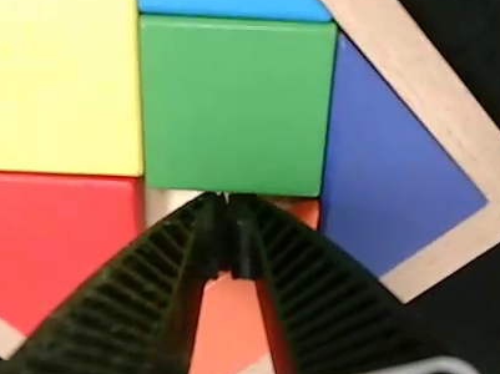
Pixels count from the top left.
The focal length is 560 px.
The green square is roughly 37 millimeters across.
